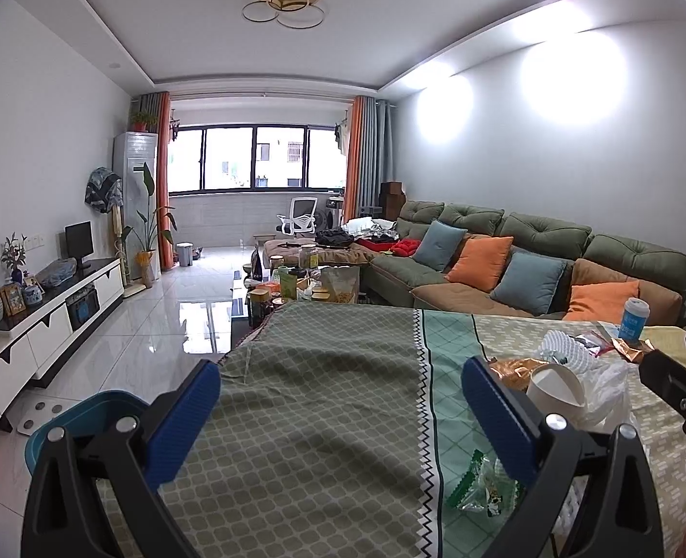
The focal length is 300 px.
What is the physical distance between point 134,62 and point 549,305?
12.199 ft

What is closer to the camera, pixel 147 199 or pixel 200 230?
pixel 147 199

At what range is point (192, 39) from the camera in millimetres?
1677

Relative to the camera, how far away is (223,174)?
428.6 centimetres

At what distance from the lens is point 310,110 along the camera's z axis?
4.15 metres

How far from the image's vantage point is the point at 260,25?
1.67m

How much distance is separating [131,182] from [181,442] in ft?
10.87

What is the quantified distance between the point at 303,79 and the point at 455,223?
237.5 centimetres

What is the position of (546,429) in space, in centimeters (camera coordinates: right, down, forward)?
(5.4, 4.0, 5.8)

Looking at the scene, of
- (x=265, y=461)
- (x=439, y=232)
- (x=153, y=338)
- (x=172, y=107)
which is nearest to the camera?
(x=265, y=461)

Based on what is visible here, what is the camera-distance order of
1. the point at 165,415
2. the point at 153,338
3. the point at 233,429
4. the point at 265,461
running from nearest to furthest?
the point at 165,415, the point at 265,461, the point at 233,429, the point at 153,338

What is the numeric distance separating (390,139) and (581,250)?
2.91 m

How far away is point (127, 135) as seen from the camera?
2.23m

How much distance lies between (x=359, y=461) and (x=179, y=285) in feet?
9.92

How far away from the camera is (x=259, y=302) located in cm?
109.8

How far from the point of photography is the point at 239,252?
13.515 ft

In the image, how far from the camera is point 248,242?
4.41 m

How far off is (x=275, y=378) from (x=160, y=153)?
3.56 meters

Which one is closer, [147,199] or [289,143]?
[147,199]

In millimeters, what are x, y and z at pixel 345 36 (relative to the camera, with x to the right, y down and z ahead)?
(22, -2071, 1922)

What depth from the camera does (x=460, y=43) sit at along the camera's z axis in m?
1.72

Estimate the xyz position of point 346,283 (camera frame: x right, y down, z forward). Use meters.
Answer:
(0.016, 0.017, 1.203)

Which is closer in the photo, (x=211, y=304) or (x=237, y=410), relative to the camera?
(x=237, y=410)
